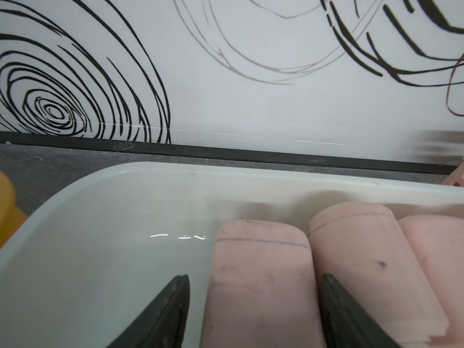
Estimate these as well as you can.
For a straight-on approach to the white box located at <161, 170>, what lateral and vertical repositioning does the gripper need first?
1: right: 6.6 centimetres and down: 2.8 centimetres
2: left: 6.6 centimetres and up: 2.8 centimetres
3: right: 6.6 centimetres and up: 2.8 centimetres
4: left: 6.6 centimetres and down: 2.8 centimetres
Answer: 2
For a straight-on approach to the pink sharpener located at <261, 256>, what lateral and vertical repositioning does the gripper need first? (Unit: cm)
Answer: right: 0.3 centimetres and up: 1.0 centimetres
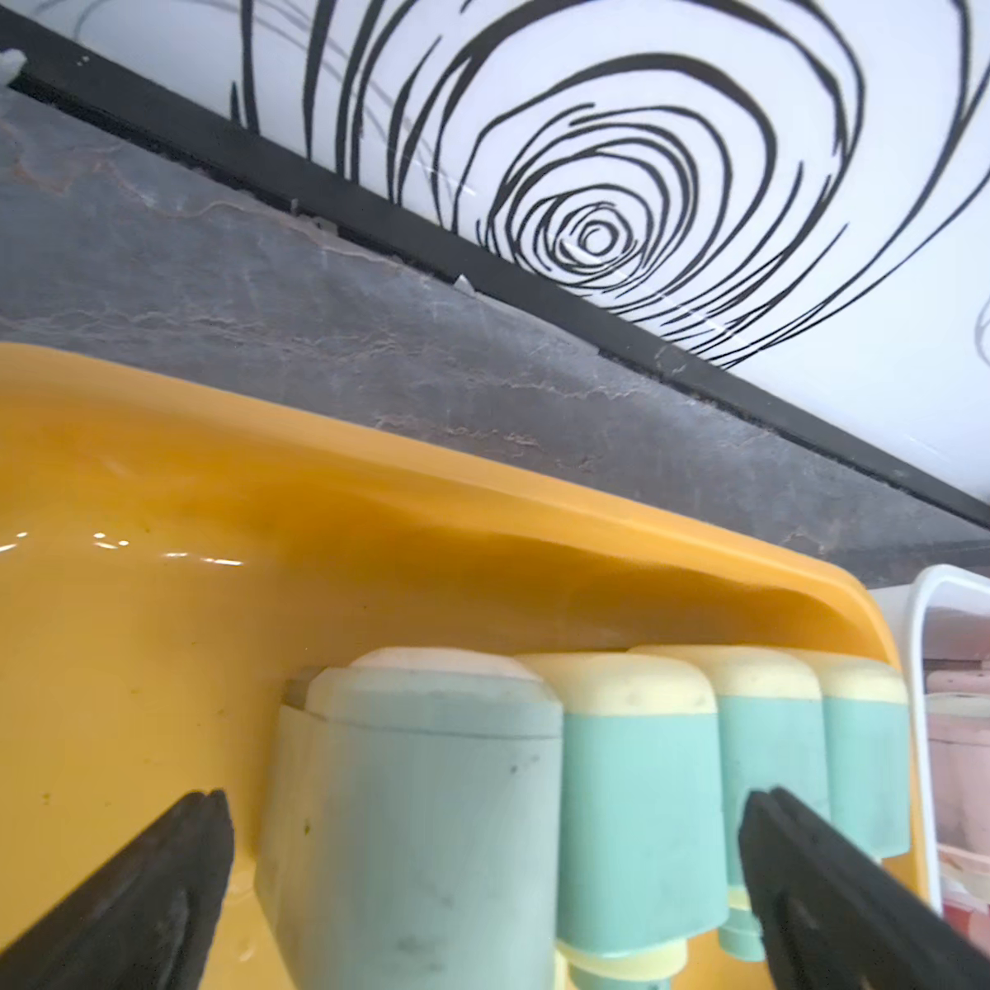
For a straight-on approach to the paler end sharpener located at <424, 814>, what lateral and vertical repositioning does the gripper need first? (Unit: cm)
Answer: left: 1.1 centimetres and down: 0.8 centimetres
